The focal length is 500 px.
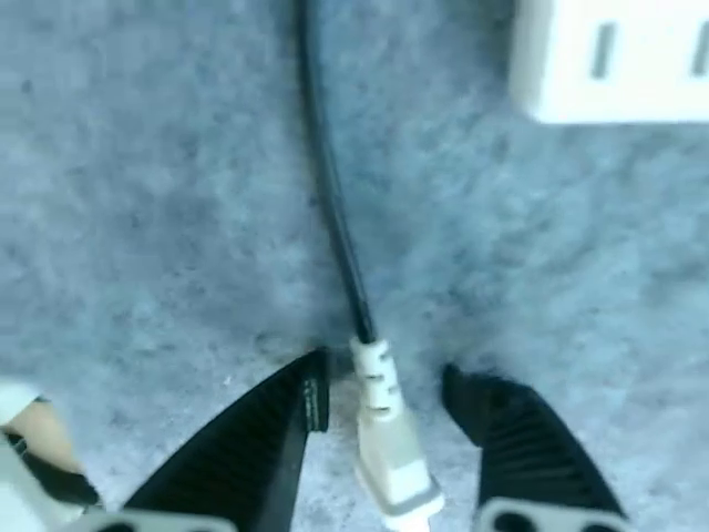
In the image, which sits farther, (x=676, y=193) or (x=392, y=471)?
(x=392, y=471)

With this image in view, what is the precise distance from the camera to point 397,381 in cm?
11.1

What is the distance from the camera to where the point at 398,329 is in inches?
4.36

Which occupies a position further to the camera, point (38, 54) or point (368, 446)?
point (368, 446)

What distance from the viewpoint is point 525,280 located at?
101mm

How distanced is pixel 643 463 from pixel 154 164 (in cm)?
12.7

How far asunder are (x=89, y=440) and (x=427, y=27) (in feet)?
0.472

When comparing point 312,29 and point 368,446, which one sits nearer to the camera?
point 312,29

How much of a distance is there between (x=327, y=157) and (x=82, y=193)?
0.179 feet

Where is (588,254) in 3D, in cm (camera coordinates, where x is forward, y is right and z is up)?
(9.6, 4.2, 0.2)

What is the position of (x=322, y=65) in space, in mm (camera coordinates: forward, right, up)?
(86, -8, 35)

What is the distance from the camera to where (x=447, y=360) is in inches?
4.46

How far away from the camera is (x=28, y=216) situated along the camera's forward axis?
0.111 meters

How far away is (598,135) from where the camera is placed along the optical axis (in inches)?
3.35

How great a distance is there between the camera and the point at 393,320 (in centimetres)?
11.0

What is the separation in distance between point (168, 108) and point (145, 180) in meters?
0.017

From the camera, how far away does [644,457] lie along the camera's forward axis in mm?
116

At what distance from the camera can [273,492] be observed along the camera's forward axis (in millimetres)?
86

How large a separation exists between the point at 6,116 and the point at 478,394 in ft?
0.367

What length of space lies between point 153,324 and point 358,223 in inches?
2.29

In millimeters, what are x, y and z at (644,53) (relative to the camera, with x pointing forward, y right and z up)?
(72, 40, 31)
